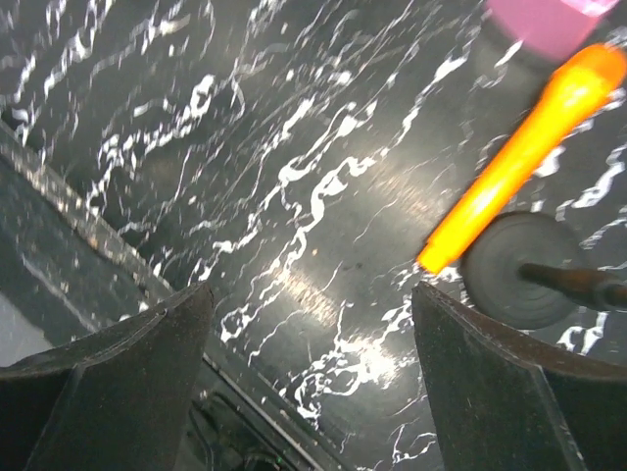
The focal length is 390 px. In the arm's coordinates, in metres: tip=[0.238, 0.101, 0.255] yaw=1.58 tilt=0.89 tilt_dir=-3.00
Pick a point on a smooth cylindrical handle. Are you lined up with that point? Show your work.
Smooth cylindrical handle: at (578, 90)
Spot straight below the gripper: (350, 262)
Error right in the image ≈ 0.187 m
Error up in the image ≈ 0.144 m
Image right, in the arm's axes = (cos(yaw), sin(yaw)) = (cos(1.58), sin(1.58)) = (-0.009, 1.000)
Image up, in the arm's axes = (-sin(yaw), cos(yaw)) = (-1.000, -0.009)
Move = error right · image right + error up · image up = 0.187 · (-0.009, 1.000) + 0.144 · (-1.000, -0.009) = (-0.146, 0.186) m
Goal = tip + move = (0.238, 0.101) + (-0.146, 0.186) = (0.092, 0.287) m
Distance to move = √((-0.146)² + 0.186²) = 0.236 m
Lined up (within 0.02 m)? 0.236 ≥ 0.02, so no
